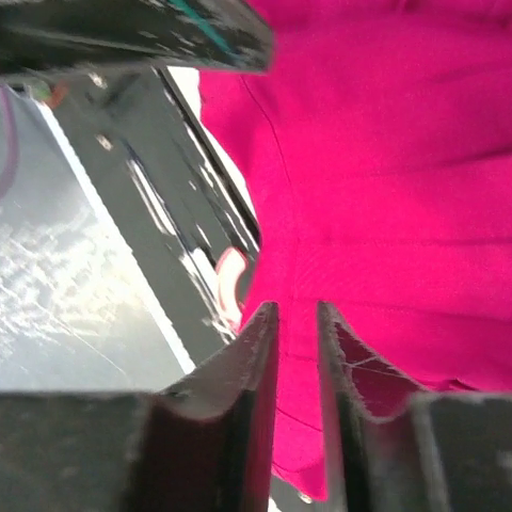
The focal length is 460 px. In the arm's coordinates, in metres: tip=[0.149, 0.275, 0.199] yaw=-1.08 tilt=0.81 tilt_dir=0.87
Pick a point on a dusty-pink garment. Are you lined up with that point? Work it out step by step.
Dusty-pink garment: pixel (491, 148)
Going straight down, the gripper lands at: (391, 249)
Gap right in the image ≈ 0.057 m
Gap up in the image ≈ 0.062 m
Image right, in the arm's axes = (cos(yaw), sin(yaw)) = (cos(-1.08), sin(-1.08)) = (0.471, -0.882)
Image up, in the arm's axes = (-sin(yaw), cos(yaw)) = (0.882, 0.471)
Move = gap right × image right + gap up × image up = 0.057 × (0.471, -0.882) + 0.062 × (0.882, 0.471) = (0.082, -0.021) m
Target = tip + move = (0.149, 0.275) + (0.082, -0.021) = (0.231, 0.254) m
Length of the move = √(0.082² + (-0.021)²) = 0.085 m
Lined up (within 0.02 m)? 0.085 ≥ 0.02, so no
